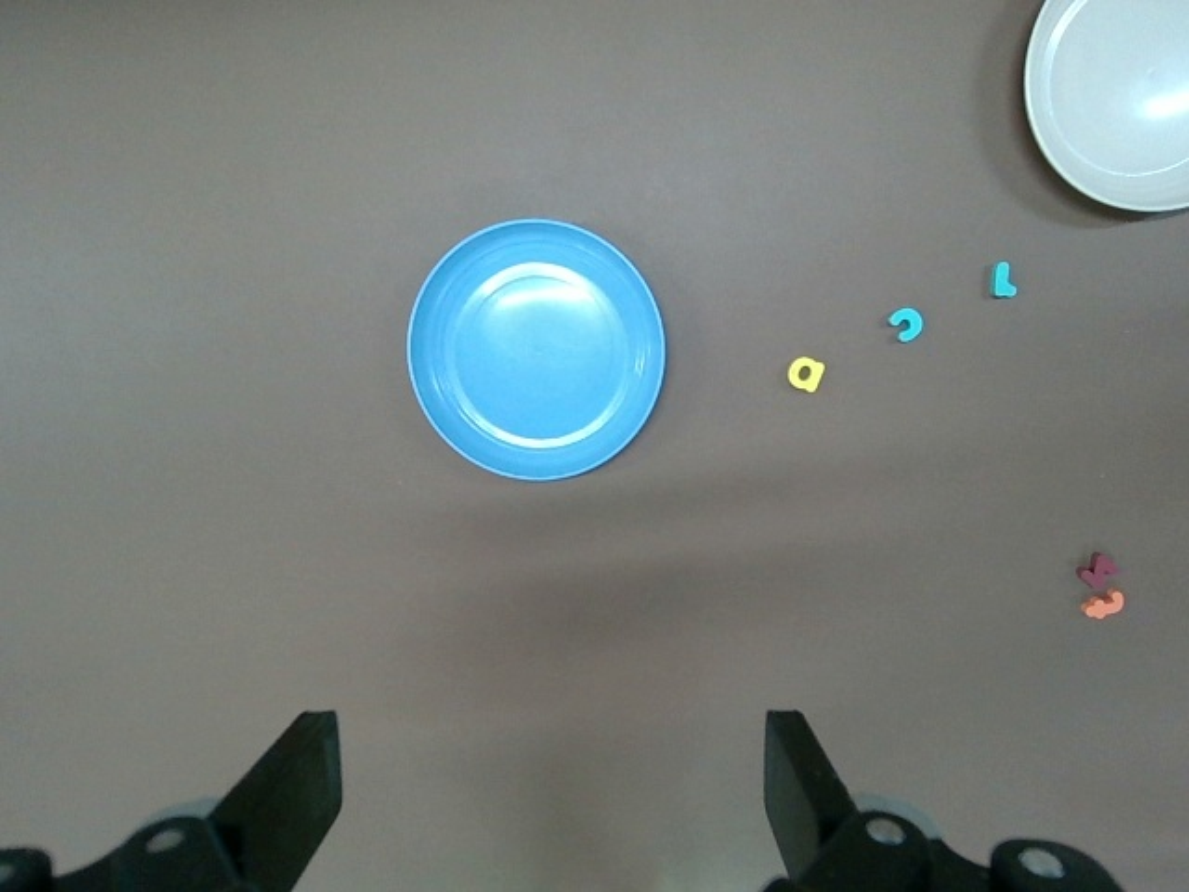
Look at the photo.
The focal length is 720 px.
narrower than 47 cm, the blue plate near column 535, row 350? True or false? true
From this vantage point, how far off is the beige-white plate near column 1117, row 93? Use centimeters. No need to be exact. 52 cm
